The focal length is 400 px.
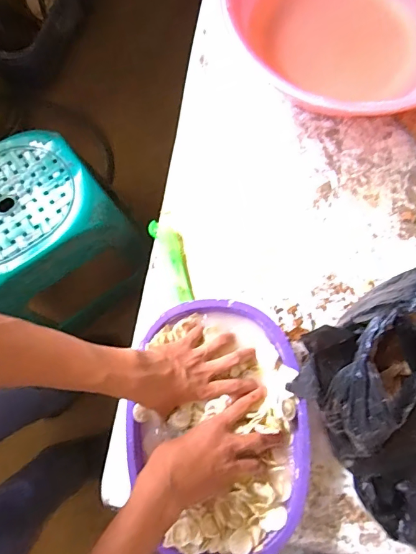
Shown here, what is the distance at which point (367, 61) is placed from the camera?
28.21 inches

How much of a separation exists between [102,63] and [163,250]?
49.71 inches

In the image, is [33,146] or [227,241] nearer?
[227,241]

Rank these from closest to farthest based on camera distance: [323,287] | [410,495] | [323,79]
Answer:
1. [410,495]
2. [323,287]
3. [323,79]

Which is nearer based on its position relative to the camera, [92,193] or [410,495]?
[410,495]

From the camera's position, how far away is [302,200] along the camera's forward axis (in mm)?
650

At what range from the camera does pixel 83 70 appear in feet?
4.977

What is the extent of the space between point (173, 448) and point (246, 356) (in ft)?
0.488

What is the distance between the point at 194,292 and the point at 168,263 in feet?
0.207

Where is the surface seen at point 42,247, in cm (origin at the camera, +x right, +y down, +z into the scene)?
(-29.0, -5.3, 70.7)

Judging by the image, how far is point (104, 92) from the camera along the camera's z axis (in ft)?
5.162

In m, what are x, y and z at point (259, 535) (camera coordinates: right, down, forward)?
(0.061, 0.302, 0.485)

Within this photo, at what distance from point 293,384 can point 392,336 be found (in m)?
0.174

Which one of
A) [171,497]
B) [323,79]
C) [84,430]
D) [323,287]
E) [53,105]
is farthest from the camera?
[53,105]

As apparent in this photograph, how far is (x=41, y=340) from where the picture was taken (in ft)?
1.223

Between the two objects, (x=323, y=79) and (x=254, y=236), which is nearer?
(x=254, y=236)

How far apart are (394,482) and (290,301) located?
0.261 m

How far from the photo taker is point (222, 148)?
689mm

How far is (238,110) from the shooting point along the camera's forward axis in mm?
699

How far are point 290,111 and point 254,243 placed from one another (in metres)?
0.252

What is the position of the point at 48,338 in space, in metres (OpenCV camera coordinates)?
(-0.148, 0.056, 0.380)

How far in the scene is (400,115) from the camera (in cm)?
67.5

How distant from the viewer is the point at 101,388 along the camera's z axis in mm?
416
